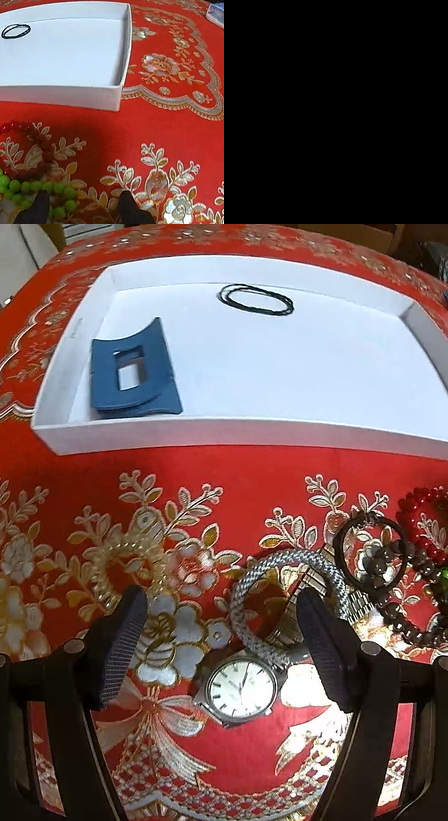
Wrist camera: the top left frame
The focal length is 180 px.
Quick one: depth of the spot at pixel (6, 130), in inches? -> 5.9 in
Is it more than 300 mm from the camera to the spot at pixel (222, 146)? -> nope
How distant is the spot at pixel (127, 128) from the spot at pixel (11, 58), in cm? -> 18.8 cm
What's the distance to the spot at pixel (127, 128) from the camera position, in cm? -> 15.8 cm
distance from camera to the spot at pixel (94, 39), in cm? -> 23.9 cm
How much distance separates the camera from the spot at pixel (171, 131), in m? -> 0.159 m
